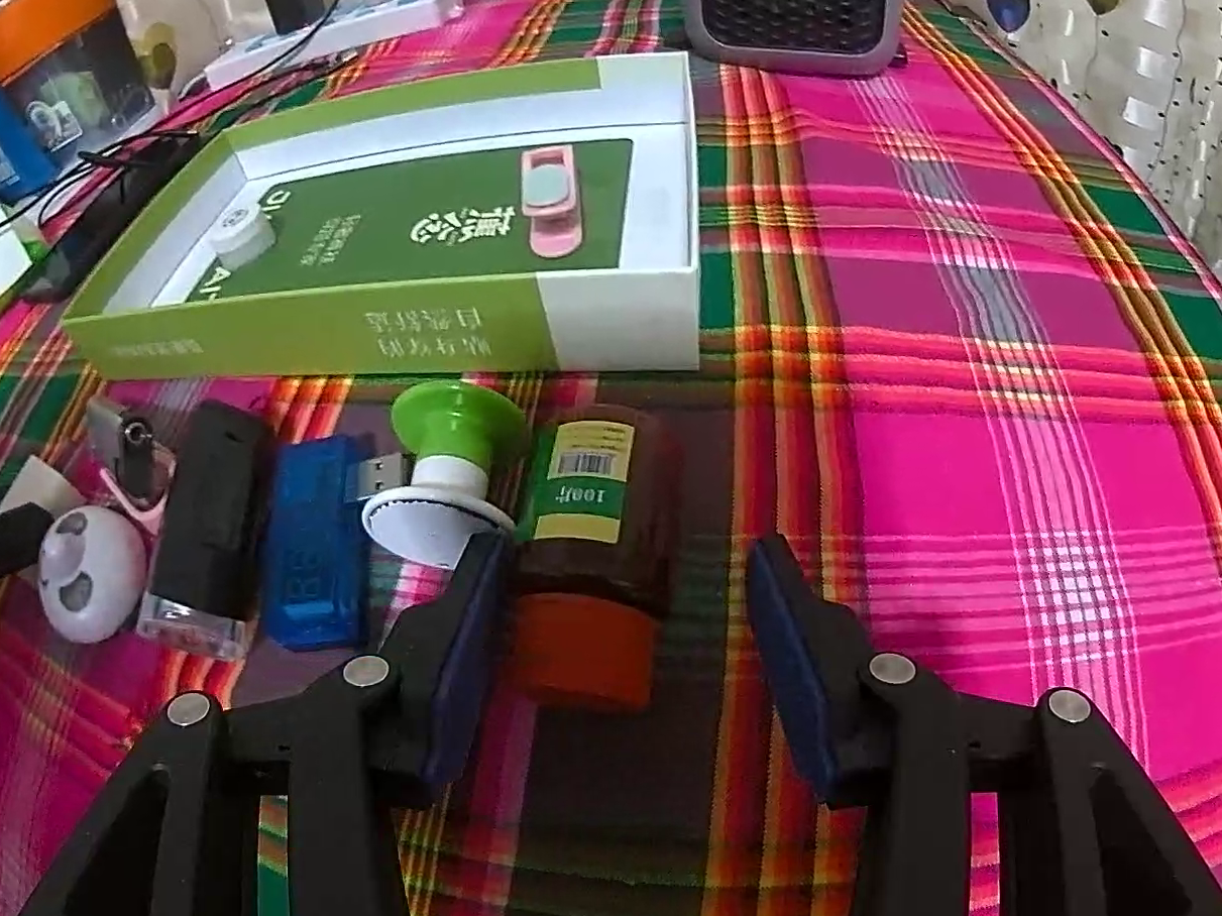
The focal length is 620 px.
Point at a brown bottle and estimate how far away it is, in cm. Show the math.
Pixel: (606, 466)
Edge pixels: (520, 548), (670, 564)
Size in pixels = √((670 - 520)² + (564 - 548)²) = 151 px
Actual size ≈ 2.7 cm
Depth = focal length × actual size / size in pixels = 620 × 2.7 / 151 = 11.1 cm
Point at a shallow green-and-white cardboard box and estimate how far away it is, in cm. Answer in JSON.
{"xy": [501, 216], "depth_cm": 21.9}
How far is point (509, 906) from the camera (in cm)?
8.7
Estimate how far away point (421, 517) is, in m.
0.12
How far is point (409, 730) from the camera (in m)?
0.07
